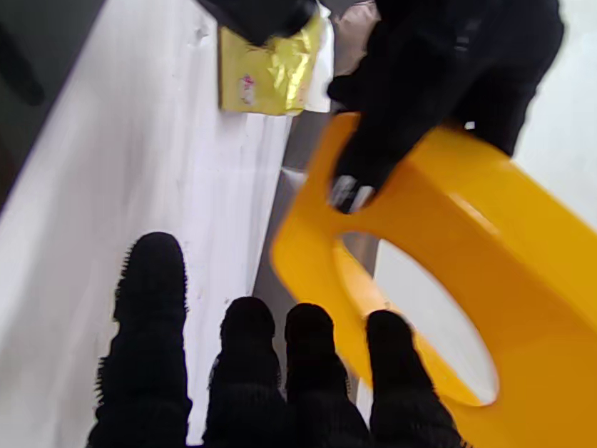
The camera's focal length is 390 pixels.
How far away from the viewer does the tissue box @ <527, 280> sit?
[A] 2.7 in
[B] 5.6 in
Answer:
B
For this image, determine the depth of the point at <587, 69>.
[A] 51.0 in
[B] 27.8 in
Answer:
B
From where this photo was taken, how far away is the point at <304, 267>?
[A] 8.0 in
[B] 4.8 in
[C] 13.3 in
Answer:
A
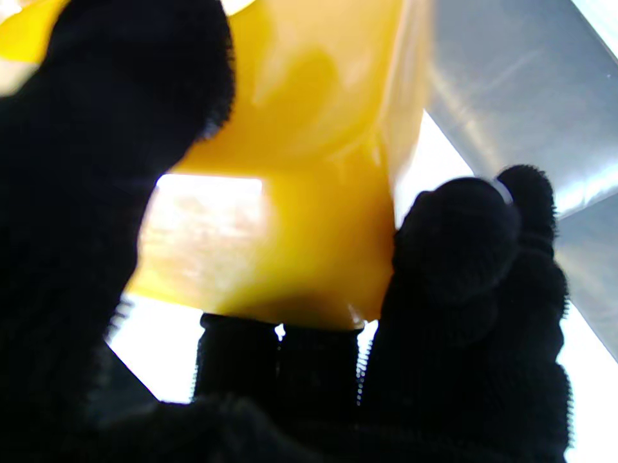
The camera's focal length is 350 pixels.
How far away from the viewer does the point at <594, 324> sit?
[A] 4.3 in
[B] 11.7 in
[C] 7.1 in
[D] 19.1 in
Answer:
D
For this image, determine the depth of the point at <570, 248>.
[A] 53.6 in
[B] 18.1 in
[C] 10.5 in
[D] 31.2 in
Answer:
B
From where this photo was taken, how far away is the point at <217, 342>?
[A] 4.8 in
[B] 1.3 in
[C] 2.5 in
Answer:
A
